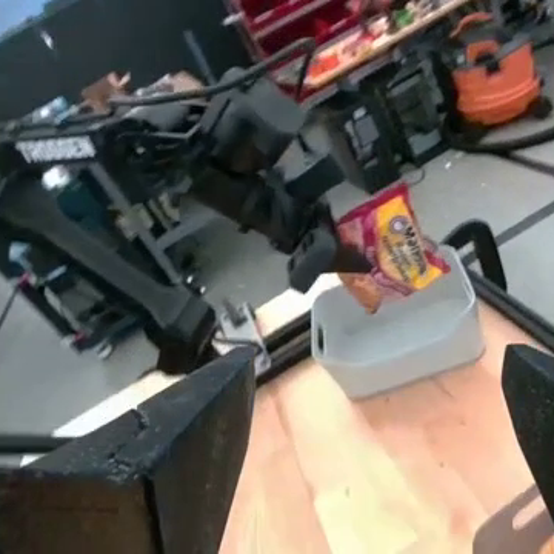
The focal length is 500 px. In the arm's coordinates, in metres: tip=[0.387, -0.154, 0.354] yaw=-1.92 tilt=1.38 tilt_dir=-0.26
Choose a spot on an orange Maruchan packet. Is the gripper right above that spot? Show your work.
Orange Maruchan packet: at (377, 228)
Where the gripper would land: below the picture
Error right in the picture: about -0.029 m
Error up in the picture: about 0.375 m
Picture right, in the arm's axes = (cos(yaw), sin(yaw)) = (cos(-1.92), sin(-1.92)) = (-0.342, -0.940)
Picture up, in the arm's axes = (-sin(yaw), cos(yaw)) = (0.940, -0.342)
Move = error right * picture right + error up * picture up = -0.029 * (-0.342, -0.940) + 0.375 * (0.940, -0.342) = (0.362, -0.101) m
New position = tip + move = (0.387, -0.154) + (0.362, -0.101) = (0.749, -0.255) m
Length of the move = sqrt(0.362^2 + (-0.101)^2) = 0.376 m
Lined up (within 0.02 m)? 0.376 >= 0.02, so no
